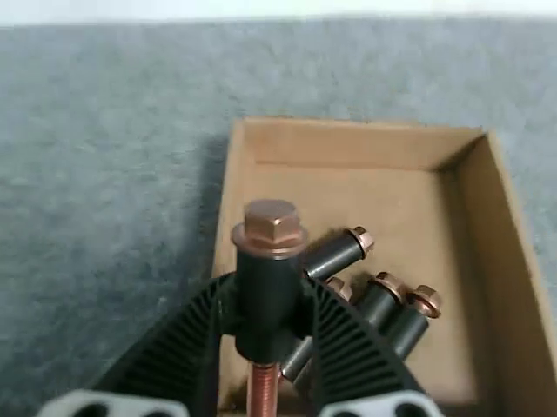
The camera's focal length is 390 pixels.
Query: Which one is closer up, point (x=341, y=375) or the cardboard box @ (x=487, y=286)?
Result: point (x=341, y=375)
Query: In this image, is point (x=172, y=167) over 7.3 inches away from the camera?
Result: yes
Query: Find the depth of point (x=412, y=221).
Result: 25.4 centimeters
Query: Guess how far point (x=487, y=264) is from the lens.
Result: 23.2 centimeters
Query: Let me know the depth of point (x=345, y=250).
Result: 22.4 centimeters
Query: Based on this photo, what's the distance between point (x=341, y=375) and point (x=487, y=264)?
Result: 18.3 centimeters
